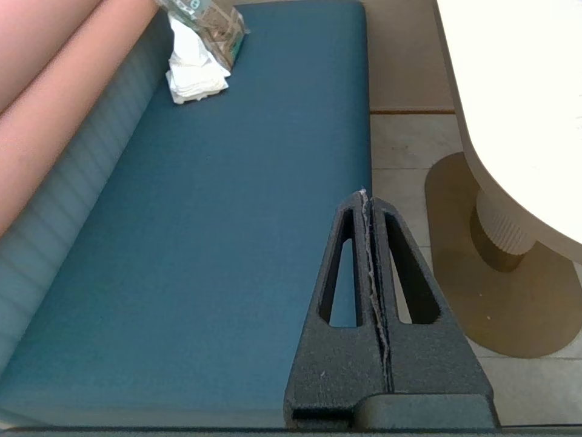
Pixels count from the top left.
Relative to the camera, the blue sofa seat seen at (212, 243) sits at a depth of 70.0 centimeters.
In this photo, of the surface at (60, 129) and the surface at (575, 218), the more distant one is the surface at (60, 129).
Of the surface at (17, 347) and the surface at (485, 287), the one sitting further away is the surface at (485, 287).
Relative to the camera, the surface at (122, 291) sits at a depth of 66.7 centimeters.
